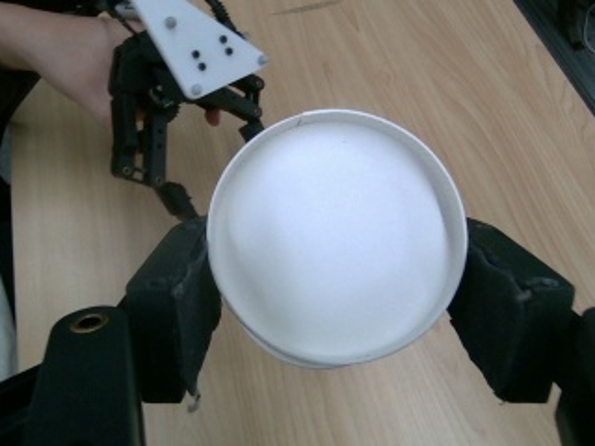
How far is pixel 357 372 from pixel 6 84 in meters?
0.364

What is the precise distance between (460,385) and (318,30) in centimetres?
40.0

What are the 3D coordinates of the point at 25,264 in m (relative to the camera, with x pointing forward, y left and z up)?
(0.371, 0.252, -0.039)

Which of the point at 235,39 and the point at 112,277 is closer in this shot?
the point at 235,39

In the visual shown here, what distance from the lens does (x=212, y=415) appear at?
32.2 cm

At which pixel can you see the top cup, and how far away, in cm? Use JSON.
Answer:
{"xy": [335, 231], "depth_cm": 8.6}

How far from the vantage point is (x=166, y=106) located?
0.269 meters

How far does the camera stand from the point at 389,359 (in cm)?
33.6

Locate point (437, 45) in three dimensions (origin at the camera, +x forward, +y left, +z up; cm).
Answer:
(46.1, -16.1, 20.3)

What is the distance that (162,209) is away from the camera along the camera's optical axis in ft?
1.277

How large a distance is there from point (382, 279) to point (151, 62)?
23.3cm

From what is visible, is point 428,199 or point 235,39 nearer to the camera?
point 428,199

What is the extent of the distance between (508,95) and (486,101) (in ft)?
0.086

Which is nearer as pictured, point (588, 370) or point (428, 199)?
point (588, 370)

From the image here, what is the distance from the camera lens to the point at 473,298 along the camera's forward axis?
8.5 centimetres

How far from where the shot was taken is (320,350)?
80 mm

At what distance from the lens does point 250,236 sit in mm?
85

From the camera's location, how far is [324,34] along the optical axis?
469 mm
